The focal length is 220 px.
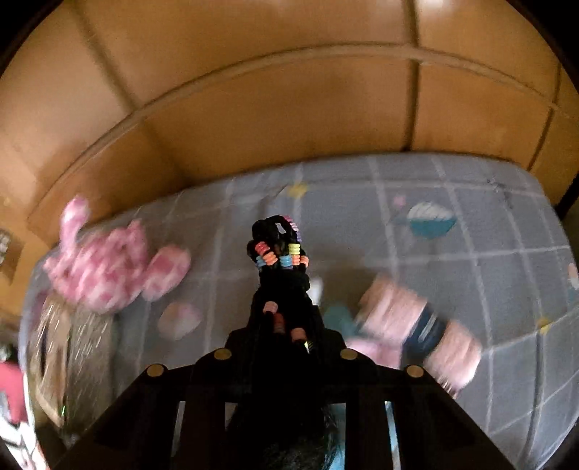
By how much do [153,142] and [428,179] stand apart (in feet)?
1.36

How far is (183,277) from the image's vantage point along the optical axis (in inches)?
9.81

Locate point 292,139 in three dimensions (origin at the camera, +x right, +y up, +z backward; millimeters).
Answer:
(12, 166, -300)

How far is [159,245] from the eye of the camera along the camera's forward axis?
29.3cm

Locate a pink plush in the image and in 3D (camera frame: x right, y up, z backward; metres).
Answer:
(108,268), at (-0.190, -0.017, -0.186)

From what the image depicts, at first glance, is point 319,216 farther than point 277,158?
No

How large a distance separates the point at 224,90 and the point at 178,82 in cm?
6.7

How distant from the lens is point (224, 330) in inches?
8.42

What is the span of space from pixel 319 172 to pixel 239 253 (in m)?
0.15

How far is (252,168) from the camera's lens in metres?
0.35

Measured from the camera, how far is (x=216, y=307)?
229 millimetres

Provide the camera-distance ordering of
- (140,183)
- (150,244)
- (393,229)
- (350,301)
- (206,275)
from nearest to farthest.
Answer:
(350,301) → (393,229) → (206,275) → (150,244) → (140,183)

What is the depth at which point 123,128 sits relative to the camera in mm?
247

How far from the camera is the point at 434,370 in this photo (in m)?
0.13

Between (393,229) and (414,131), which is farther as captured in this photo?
(414,131)

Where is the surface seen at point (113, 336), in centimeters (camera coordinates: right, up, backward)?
(-22.7, -11.2, -21.7)

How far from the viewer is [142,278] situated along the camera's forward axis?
23.4cm
